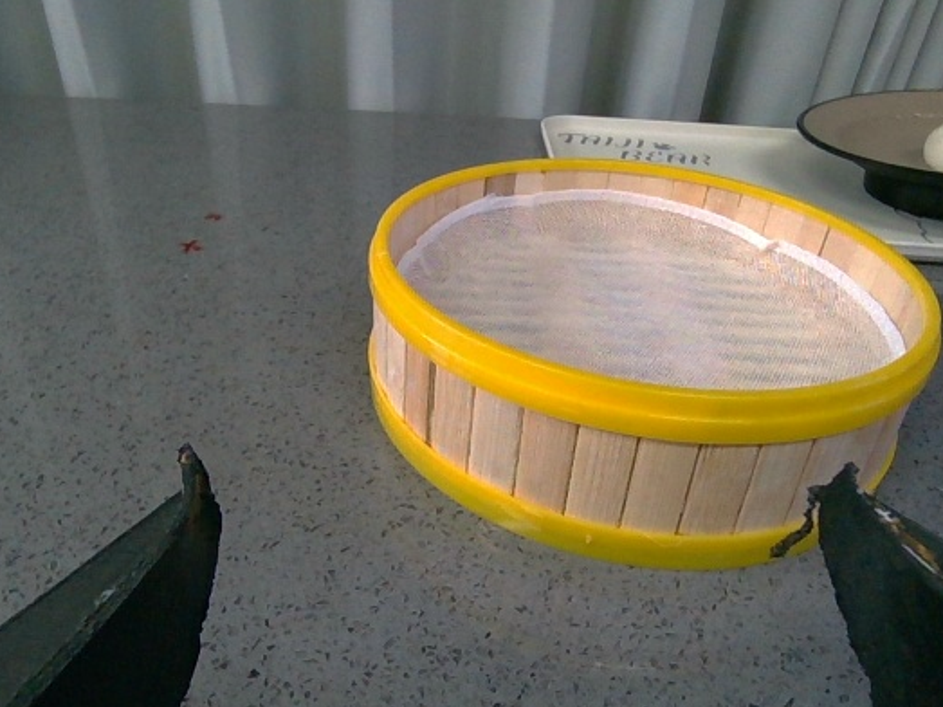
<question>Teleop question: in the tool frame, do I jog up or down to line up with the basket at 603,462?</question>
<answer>down</answer>
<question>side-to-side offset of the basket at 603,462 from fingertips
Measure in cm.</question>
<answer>right 3.8 cm</answer>
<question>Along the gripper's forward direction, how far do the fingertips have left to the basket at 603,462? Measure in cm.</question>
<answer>9.4 cm</answer>
